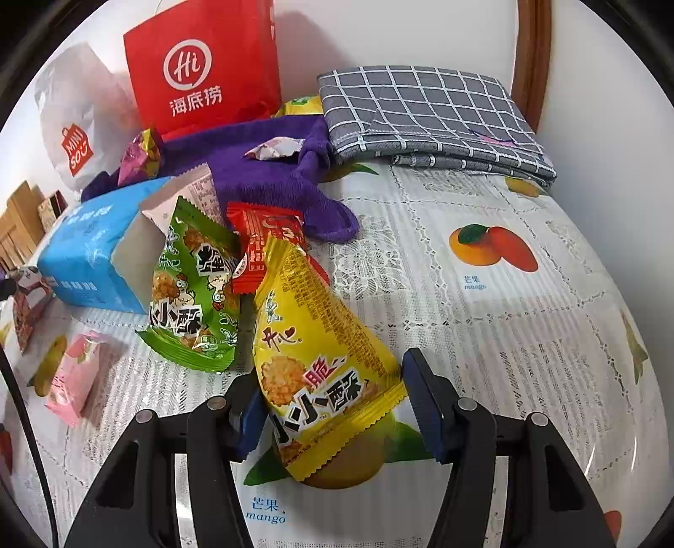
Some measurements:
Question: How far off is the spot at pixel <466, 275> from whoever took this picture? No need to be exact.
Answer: 157 millimetres from the camera.

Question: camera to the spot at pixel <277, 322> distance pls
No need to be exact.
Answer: Maybe 81 millimetres.

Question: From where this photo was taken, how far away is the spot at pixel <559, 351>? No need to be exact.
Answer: Roughly 117 millimetres.

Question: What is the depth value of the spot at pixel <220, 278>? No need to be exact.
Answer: The camera is 116 millimetres from the spot at pixel <220, 278>.

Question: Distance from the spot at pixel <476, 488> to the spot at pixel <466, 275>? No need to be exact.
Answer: Somewhere around 139 millimetres.

